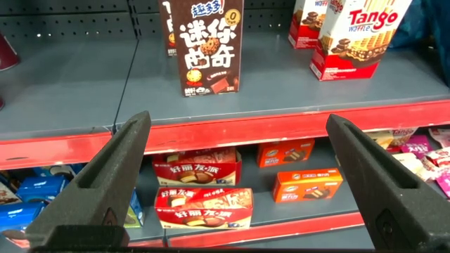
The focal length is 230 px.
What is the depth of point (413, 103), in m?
0.382
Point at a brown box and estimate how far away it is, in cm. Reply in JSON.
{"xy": [200, 46], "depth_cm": 30.7}
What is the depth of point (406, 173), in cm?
8.0
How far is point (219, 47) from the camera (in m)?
0.315
